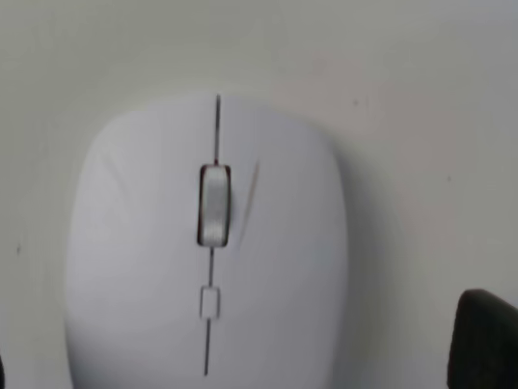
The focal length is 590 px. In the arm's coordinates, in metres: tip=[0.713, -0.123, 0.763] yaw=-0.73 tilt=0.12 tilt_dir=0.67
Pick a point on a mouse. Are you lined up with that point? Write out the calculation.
Mouse: at (207, 245)
Going straight down, the gripper lands at: (223, 304)
Gap right in the picture ≈ -0.003 m
Gap up in the picture ≈ 0.014 m
Picture right, in the arm's axes = (cos(yaw), sin(yaw)) = (cos(-0.73), sin(-0.73)) = (0.745, -0.667)
Picture up, in the arm's axes = (-sin(yaw), cos(yaw)) = (0.667, 0.745)
Move = gap right * picture right + gap up * picture up = -0.003 * (0.745, -0.667) + 0.014 * (0.667, 0.745) = (0.007, 0.012) m
Goal = tip + move = (0.713, -0.123) + (0.007, 0.012) = (0.720, -0.111) m
Length of the move = sqrt(0.007^2 + 0.012^2) = 0.014 m
Lined up (within 0.02 m)? 0.014 < 0.02, so yes
